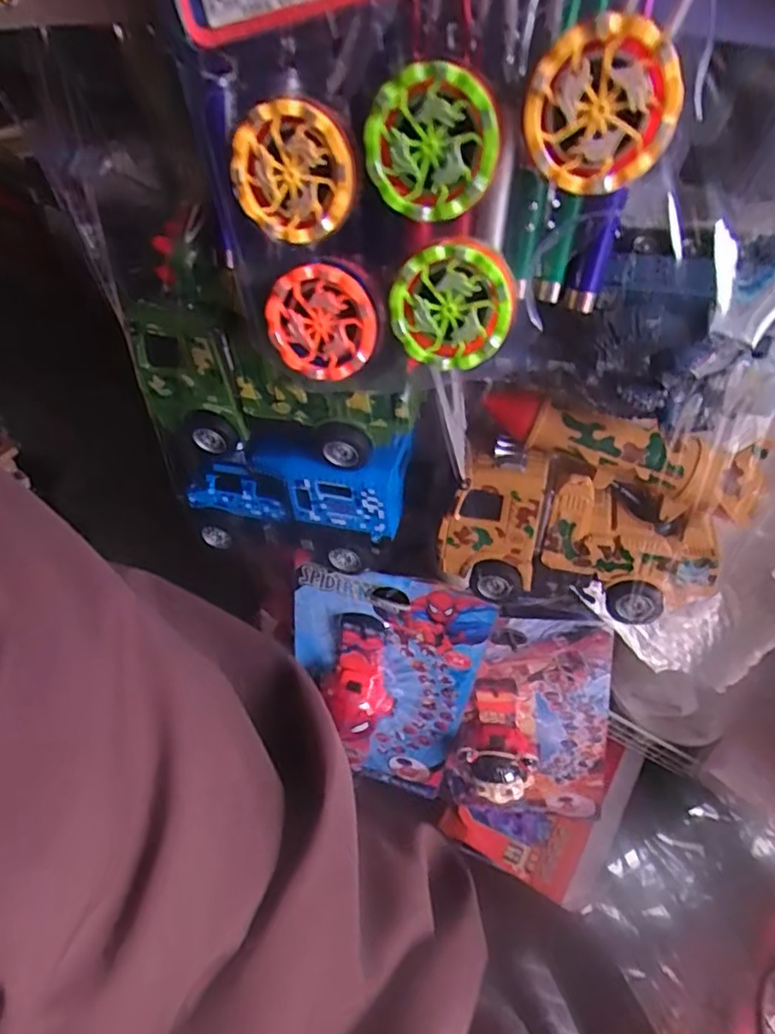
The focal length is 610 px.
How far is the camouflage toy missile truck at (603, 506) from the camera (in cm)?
32.3
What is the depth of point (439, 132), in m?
0.189
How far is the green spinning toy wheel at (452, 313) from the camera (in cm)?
21.4
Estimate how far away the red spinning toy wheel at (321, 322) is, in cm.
23.2
